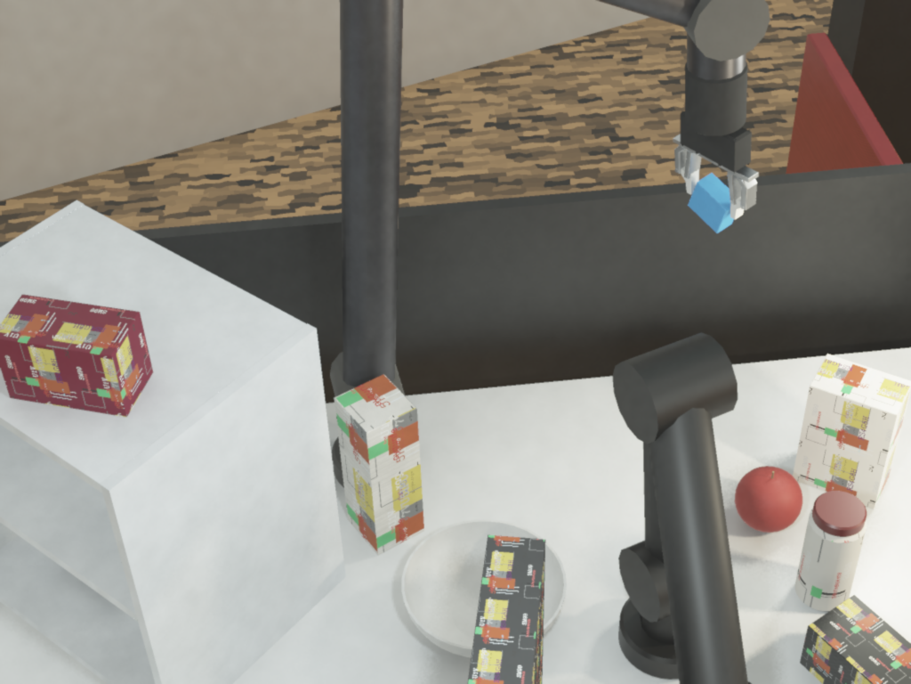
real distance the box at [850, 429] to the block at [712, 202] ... 1.0 feet
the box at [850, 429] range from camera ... 5.5 feet
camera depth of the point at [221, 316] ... 4.7 feet
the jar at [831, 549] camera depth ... 5.1 feet
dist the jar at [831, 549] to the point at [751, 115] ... 8.5 feet
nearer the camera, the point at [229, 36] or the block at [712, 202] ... the block at [712, 202]
